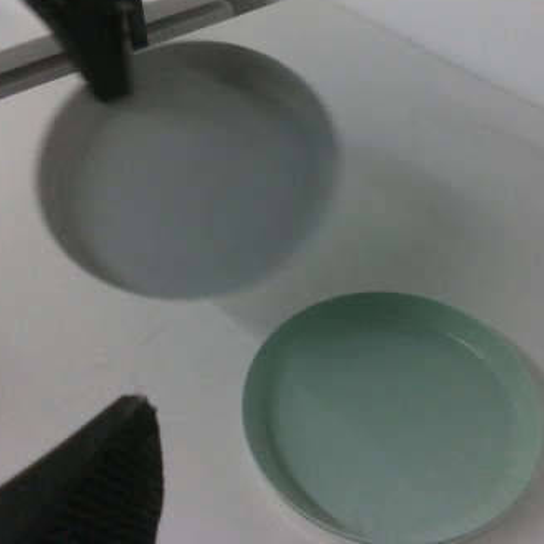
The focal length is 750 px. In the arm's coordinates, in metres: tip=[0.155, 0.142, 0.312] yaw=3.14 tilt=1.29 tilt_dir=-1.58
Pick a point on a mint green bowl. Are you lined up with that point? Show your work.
Mint green bowl: at (396, 419)
Where the gripper would land if lowered straight down: below the picture
Error right in the picture ≈ 0.029 m
Error up in the picture ≈ 0.235 m
Picture right, in the arm's axes = (cos(yaw), sin(yaw)) = (cos(3.14), sin(3.14)) = (-1.000, 0.002)
Picture up, in the arm's axes = (-sin(yaw), cos(yaw)) = (-0.002, -1.000)
Move = error right × picture right + error up × picture up = 0.029 × (-1.000, 0.002) + 0.235 × (-0.002, -1.000) = (-0.029, -0.235) m
Goal = tip + move = (0.155, 0.142) + (-0.029, -0.235) = (0.126, -0.093) m
Distance to move = √((-0.029)² + (-0.235)²) = 0.237 m
Lined up (within 0.02 m)? 0.237 ≥ 0.02, so no
